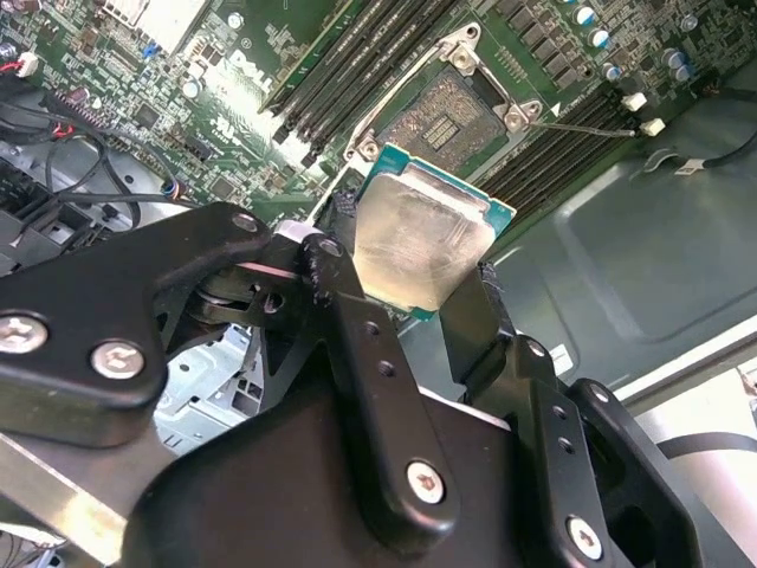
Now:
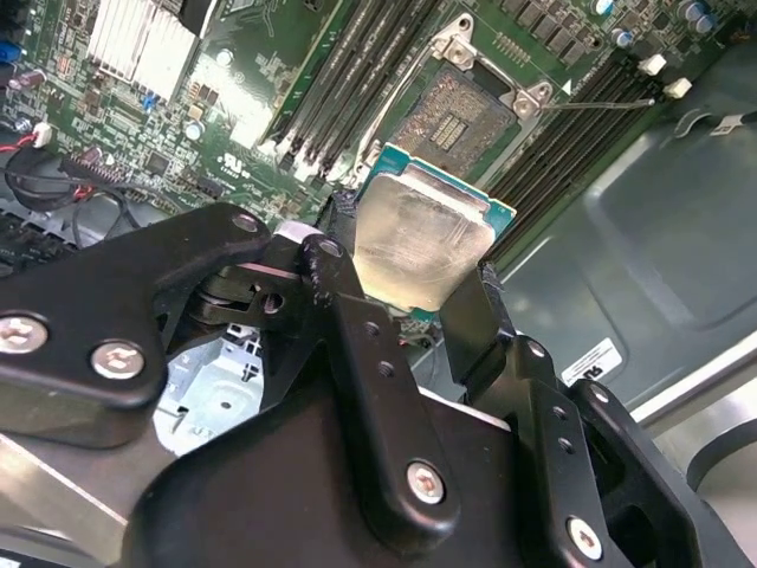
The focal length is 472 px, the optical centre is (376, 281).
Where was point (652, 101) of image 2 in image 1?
[632, 132]
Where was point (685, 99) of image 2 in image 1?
[657, 138]
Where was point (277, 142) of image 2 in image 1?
[274, 114]
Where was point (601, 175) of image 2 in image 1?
[573, 196]
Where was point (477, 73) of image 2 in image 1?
[476, 81]
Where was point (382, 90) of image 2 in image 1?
[384, 81]
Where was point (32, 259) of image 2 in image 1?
[4, 191]
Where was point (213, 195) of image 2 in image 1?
[200, 157]
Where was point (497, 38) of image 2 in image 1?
[499, 51]
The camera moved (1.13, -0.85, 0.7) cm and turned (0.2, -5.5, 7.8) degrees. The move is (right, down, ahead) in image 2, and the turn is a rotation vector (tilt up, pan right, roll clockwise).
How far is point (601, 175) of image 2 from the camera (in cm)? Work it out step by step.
Match in image 1: (573, 196)
Lens distortion: small
Without the rotation = (573, 196) rotated by (-0.2, 5.5, -7.8) degrees = (614, 164)
Shift in x = 614 - 601 = 13 px
Pixels from centre = 614 - 376 = 238 px
Depth = (focal length * move right - pixels from centre * move ahead) / shift = (472 * 1.13 - 238 * 0.7) / 13 = (533.36 - 166.6) / 13 = 366.76 / 13 = 28.2 cm
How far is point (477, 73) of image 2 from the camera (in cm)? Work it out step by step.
Match in image 1: (476, 81)
Lens distortion: small
Without the rotation = (476, 81) rotated by (-0.2, 5.5, -7.8) degrees = (495, 63)
Shift in x = 495 - 477 = 18 px
Pixels from centre = 495 - 376 = 119 px
Depth = (focal length * move right - pixels from centre * move ahead) / shift = (472 * 1.13 - 119 * 0.7) / 18 = (533.36 - 83.3) / 18 = 450.06 / 18 = 25.0 cm
